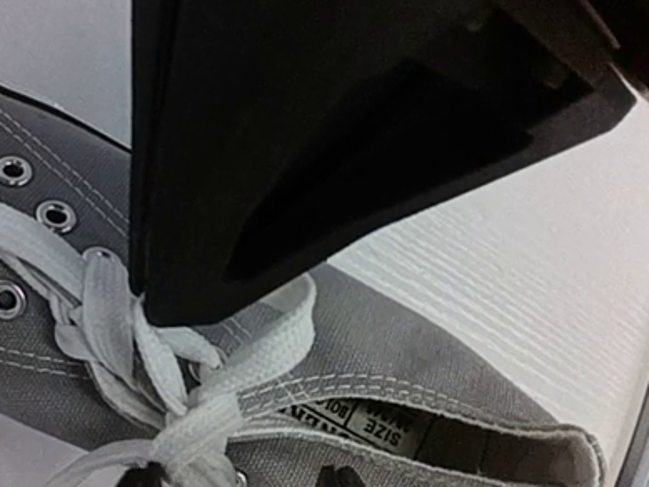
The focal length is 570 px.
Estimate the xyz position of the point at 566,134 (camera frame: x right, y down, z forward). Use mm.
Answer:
(34, -14, 73)

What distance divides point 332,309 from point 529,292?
11.2 cm

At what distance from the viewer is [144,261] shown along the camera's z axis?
0.264 ft

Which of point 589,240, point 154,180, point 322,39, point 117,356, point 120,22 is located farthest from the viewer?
point 589,240

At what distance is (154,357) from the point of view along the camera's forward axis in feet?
0.329

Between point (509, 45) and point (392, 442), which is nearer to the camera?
point (509, 45)

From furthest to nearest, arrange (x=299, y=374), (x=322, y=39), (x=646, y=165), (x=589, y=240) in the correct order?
(x=646, y=165)
(x=589, y=240)
(x=299, y=374)
(x=322, y=39)

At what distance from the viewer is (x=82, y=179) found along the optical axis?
127 mm

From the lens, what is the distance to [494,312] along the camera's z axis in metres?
0.204

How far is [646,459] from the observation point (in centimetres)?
20.8

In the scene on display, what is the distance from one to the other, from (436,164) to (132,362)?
65mm

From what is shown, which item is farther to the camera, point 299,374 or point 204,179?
point 299,374

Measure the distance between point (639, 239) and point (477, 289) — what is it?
0.335 feet

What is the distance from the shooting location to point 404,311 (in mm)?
145

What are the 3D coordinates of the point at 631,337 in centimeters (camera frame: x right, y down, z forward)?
(13.7, 4.3, 22.7)

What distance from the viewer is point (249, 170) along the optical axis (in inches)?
2.33

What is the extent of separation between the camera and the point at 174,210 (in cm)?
6.7

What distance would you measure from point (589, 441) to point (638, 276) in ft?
0.492

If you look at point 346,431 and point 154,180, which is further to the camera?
point 346,431

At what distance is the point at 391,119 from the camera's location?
83 millimetres

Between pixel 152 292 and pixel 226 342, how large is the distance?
0.027 metres

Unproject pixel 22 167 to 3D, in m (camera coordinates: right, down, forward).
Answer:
(-0.071, -0.017, 0.120)
